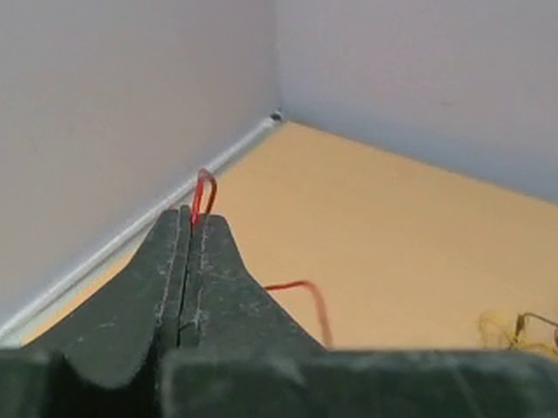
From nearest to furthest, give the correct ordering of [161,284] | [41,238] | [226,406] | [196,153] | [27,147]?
[226,406], [161,284], [27,147], [41,238], [196,153]

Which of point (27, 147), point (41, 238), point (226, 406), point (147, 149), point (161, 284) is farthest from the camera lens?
point (147, 149)

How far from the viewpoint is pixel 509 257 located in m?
0.782

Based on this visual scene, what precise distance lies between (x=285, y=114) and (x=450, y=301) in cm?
43.9

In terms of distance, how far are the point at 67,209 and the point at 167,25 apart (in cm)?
24.3

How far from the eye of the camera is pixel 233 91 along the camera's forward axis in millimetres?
943

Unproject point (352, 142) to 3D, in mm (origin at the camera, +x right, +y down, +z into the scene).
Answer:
(102, -95, 974)

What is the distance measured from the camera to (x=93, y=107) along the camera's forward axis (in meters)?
0.738

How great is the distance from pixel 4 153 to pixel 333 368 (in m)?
0.686

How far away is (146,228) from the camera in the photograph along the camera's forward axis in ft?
2.794

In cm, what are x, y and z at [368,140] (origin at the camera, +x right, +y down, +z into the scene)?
(12.8, -10.0, 100.2)

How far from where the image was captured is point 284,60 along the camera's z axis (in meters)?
1.006

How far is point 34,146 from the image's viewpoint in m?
0.687

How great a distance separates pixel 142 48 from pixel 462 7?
379mm

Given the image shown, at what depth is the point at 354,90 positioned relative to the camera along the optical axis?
96.5cm

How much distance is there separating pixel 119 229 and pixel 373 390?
2.722ft

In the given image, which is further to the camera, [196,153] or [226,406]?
[196,153]

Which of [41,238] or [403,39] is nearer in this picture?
[41,238]

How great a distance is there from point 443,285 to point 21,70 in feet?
1.603

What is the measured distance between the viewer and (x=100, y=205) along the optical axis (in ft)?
2.633

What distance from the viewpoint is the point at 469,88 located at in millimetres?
863

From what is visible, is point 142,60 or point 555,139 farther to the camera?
point 555,139

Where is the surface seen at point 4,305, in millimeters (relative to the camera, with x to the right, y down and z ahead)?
(-299, 104, 731)
